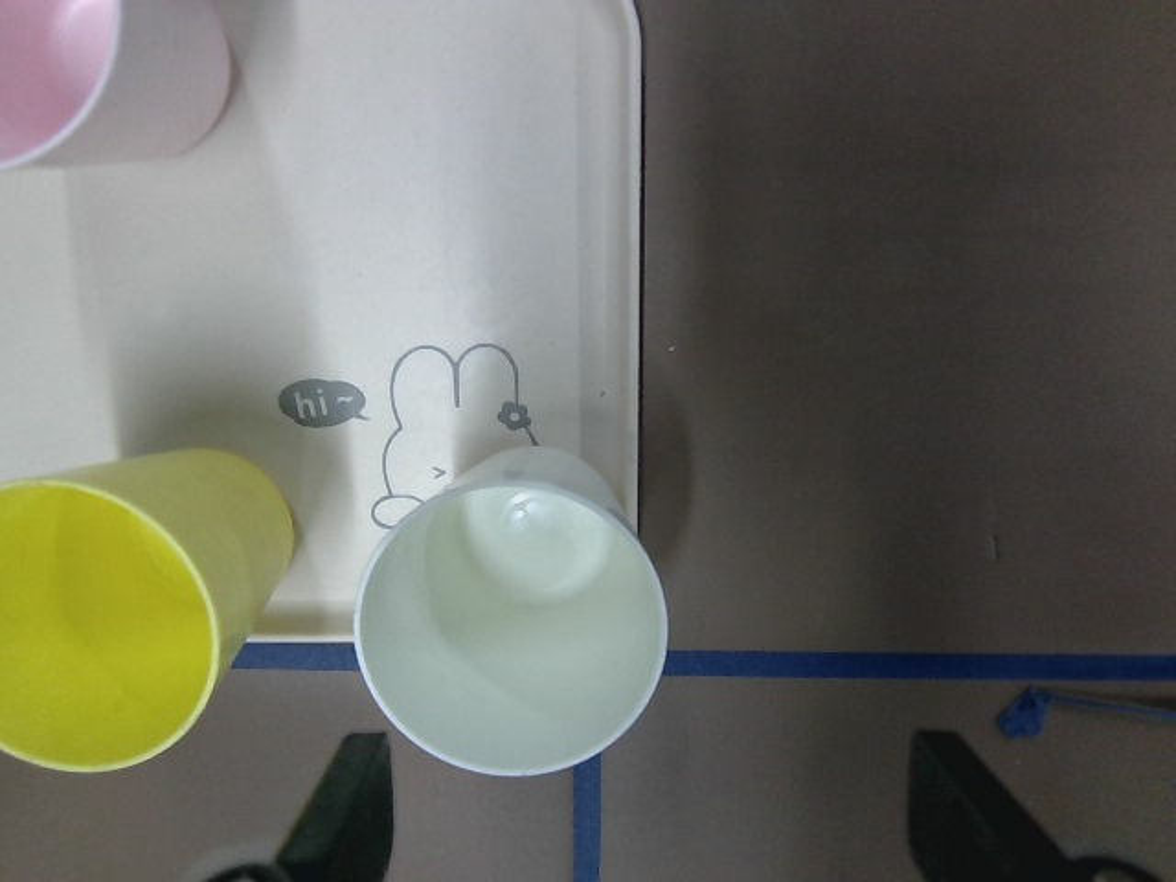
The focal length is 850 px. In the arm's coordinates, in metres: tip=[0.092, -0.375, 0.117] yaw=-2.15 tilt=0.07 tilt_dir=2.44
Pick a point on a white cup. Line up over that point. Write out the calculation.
White cup: pixel (511, 634)
Going straight down, the gripper lands at: (646, 639)
Error right in the picture ~ -0.040 m
Error up in the picture ~ -0.020 m
Picture right, in the arm's axes = (cos(yaw), sin(yaw)) = (cos(-2.15), sin(-2.15)) = (-0.547, -0.837)
Picture up, in the arm's axes = (-sin(yaw), cos(yaw)) = (0.837, -0.547)
Move = error right * picture right + error up * picture up = -0.040 * (-0.547, -0.837) + (-0.020) * (0.837, -0.547) = (0.005, 0.044) m
Target = tip + move = (0.092, -0.375) + (0.005, 0.044) = (0.097, -0.331) m
Distance to move = sqrt(0.005**2 + 0.044**2) = 0.044 m
Lined up to begin with (within 0.02 m)? 0.044 >= 0.02, so no
